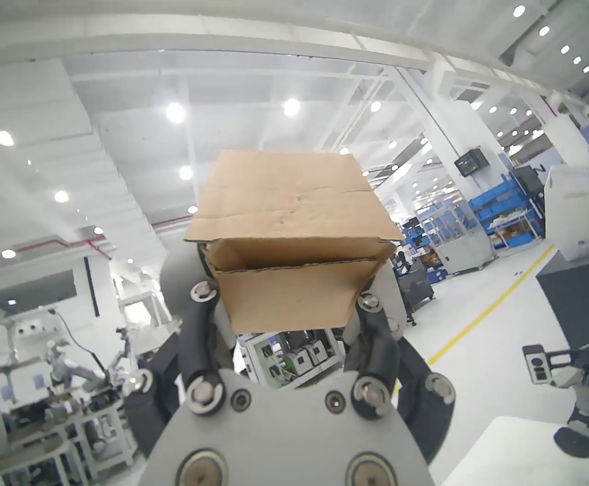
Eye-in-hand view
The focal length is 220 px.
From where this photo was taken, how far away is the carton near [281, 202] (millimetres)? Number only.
102
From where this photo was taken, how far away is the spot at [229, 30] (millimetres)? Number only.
3723
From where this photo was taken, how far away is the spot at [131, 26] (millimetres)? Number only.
3089
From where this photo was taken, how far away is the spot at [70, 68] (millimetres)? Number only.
3967
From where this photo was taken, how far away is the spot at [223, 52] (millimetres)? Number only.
4820
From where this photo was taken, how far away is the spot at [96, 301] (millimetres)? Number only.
6451
